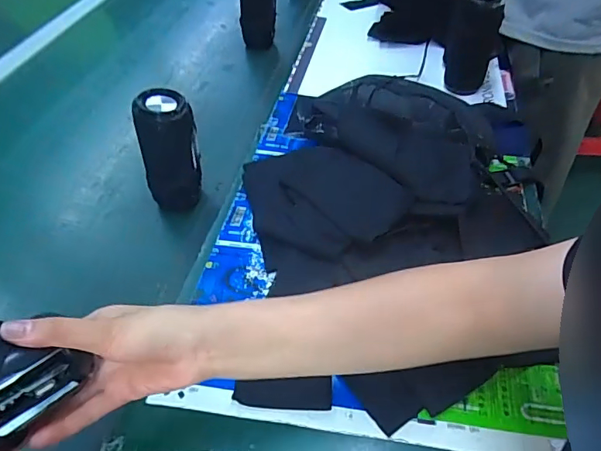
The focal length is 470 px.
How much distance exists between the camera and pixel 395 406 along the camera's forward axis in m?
0.41

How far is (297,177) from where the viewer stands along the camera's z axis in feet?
1.88

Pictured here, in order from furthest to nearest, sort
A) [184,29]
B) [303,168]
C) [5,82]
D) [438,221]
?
[184,29] > [5,82] > [303,168] > [438,221]

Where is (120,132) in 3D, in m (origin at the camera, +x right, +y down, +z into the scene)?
(-0.269, -0.139, 0.728)

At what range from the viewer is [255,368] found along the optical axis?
36.3cm

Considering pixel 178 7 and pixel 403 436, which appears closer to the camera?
pixel 403 436

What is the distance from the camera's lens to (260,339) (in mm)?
354

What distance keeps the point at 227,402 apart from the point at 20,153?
1.808ft

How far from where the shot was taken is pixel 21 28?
131.8 cm

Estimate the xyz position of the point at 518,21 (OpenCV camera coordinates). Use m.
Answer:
(0.369, -0.346, 0.776)

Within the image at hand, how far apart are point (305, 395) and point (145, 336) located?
15.8 cm

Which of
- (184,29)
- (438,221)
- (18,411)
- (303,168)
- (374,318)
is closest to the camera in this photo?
(18,411)

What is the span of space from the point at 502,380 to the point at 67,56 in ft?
3.14

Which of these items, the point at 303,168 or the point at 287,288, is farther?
the point at 303,168

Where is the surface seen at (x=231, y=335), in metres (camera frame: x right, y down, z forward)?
(-0.050, 0.081, 0.352)

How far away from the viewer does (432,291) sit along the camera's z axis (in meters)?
0.37

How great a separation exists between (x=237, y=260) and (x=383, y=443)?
0.25m

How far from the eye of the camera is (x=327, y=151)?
0.61 metres

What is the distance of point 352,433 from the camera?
401 millimetres

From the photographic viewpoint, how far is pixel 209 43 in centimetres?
90.7

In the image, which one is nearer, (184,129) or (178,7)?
(184,129)

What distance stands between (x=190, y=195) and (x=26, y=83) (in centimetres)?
51.3

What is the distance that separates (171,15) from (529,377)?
3.108 ft
